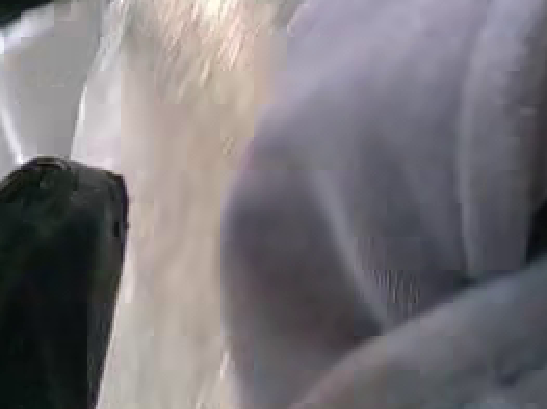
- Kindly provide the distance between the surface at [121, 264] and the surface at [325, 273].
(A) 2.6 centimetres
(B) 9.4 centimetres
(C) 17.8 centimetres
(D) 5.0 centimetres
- A
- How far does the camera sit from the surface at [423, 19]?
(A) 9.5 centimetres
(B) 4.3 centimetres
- A
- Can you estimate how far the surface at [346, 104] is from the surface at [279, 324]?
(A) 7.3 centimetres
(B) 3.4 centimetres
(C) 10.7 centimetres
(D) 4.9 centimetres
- B
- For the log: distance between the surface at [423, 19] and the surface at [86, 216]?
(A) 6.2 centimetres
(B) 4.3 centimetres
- B
